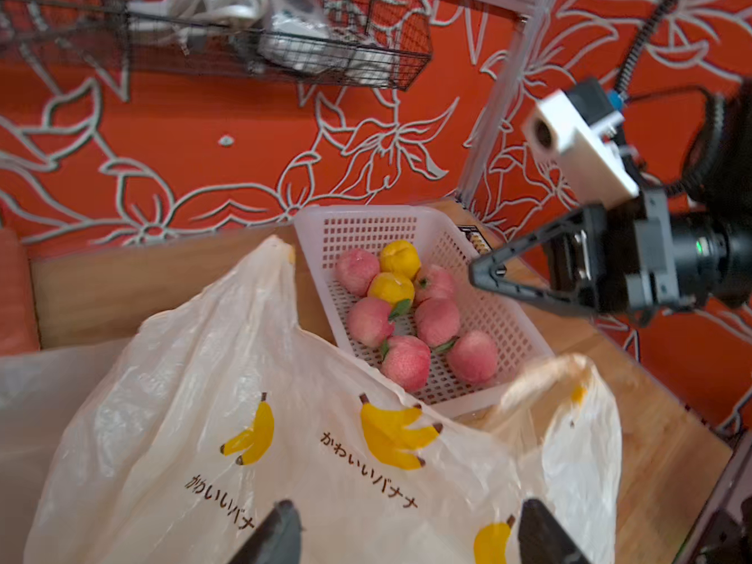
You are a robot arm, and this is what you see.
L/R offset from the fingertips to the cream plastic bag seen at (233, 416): Left 9.9 centimeters
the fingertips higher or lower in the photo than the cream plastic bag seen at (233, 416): Lower
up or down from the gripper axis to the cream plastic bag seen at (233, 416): Down
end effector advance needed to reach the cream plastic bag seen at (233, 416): 10.3 centimeters
